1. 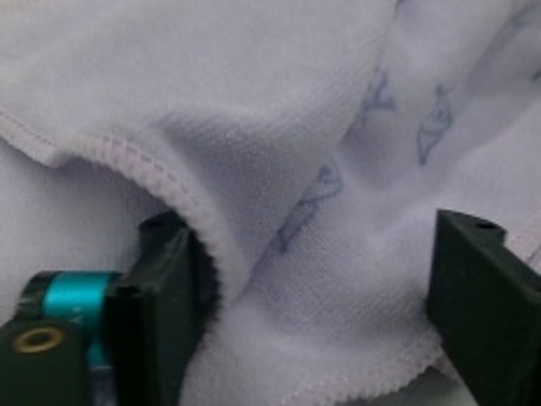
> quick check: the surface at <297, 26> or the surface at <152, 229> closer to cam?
The surface at <152, 229> is closer.
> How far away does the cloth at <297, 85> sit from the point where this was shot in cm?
I'd say 10.7 centimeters.
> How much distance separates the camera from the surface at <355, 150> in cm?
Around 12.3 centimeters.
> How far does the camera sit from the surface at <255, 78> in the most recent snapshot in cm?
It's 11.8 centimeters away.
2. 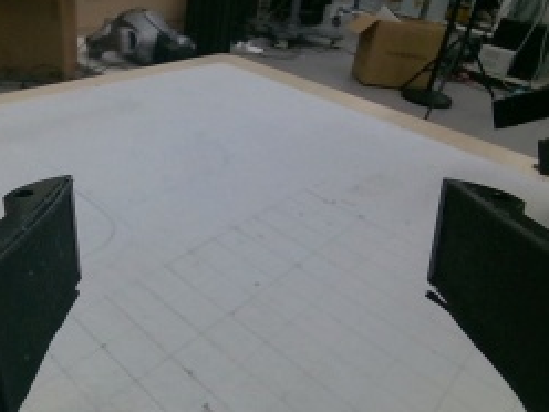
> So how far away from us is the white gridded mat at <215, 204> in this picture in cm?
It's about 32.7 centimeters away.
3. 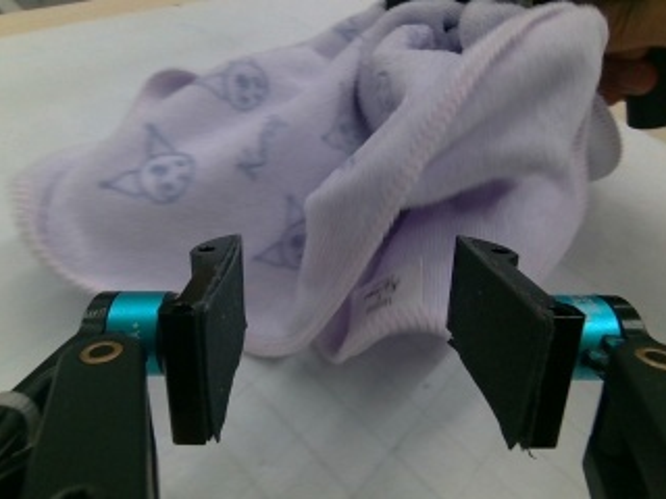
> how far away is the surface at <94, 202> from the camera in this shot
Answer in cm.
Depth: 13.2 centimeters.
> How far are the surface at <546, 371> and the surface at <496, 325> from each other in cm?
I get 1.4 centimeters.
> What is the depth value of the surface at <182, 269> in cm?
14.4 centimeters, roughly.
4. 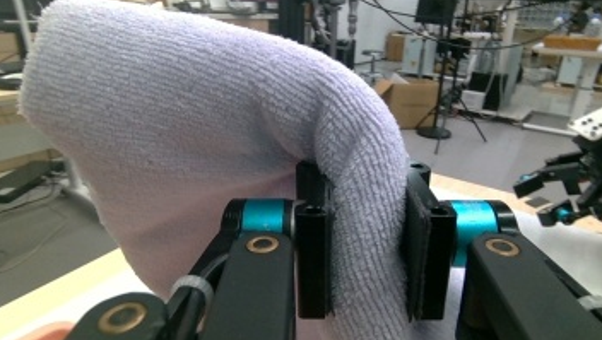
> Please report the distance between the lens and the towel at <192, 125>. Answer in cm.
9.4 centimeters, roughly.
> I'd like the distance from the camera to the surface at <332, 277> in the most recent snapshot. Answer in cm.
It's 8.3 centimeters away.
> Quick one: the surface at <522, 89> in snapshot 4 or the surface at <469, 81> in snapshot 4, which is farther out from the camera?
That would be the surface at <522, 89> in snapshot 4.
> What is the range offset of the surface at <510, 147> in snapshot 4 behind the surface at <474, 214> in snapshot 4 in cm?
Approximately 251.6 centimeters.
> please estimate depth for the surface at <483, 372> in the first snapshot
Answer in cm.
7.8 centimeters, roughly.
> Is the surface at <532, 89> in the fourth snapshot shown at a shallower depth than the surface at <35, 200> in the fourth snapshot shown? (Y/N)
N
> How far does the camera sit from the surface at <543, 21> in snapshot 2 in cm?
Looks like 299.8 centimeters.
